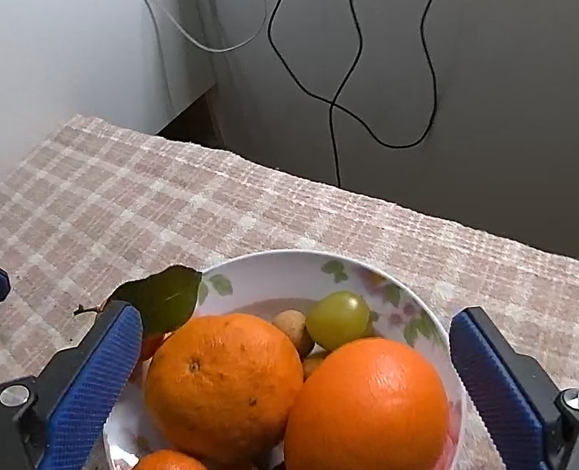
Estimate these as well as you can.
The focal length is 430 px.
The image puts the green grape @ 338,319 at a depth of 20.3 cm.
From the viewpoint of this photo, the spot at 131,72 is 54.6 cm away.
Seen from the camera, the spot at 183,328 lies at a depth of 19.3 cm.
